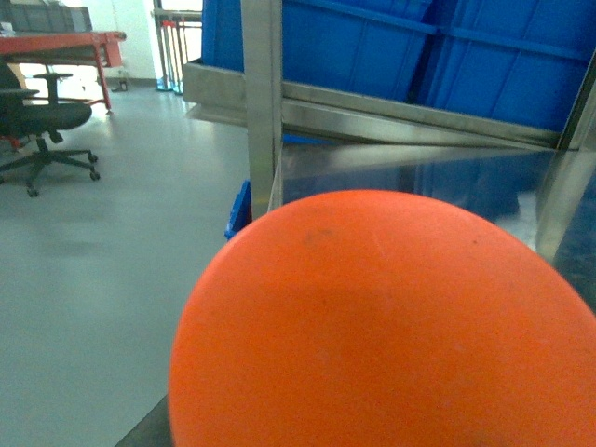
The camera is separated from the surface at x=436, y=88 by 77 cm.
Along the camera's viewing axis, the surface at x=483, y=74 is 75 cm out.
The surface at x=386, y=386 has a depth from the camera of 6 cm.
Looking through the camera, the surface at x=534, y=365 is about 6 cm away.
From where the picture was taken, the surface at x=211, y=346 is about 7 cm away.
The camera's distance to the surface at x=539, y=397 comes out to 6 cm.
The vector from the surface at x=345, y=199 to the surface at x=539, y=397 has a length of 5 cm.
